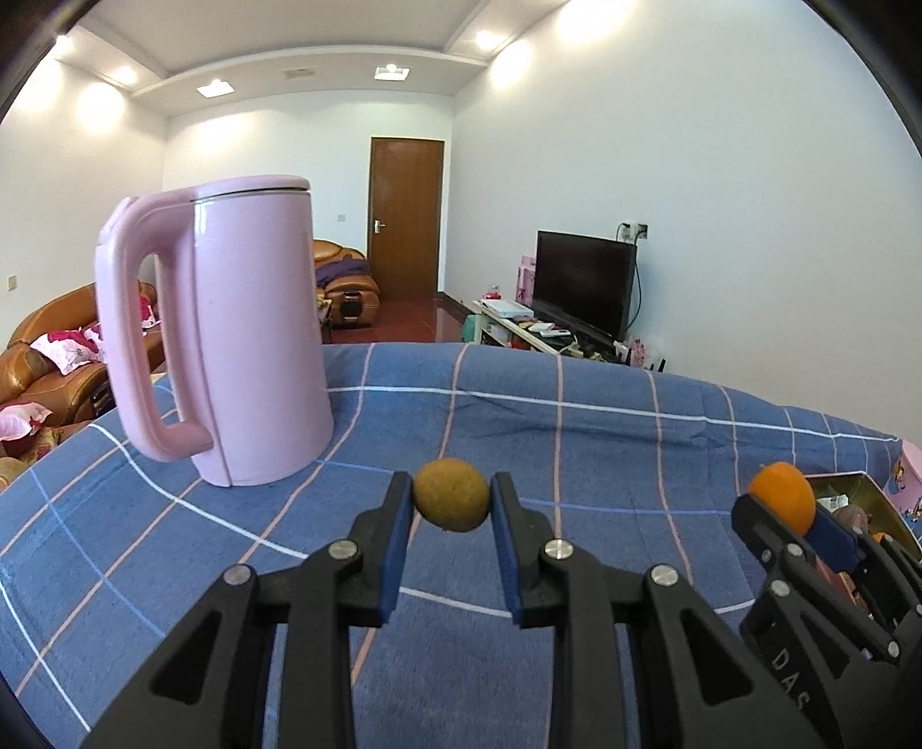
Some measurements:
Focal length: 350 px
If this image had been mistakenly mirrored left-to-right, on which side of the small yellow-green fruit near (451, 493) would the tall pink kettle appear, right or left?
right
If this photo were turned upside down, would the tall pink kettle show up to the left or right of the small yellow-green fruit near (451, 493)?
right
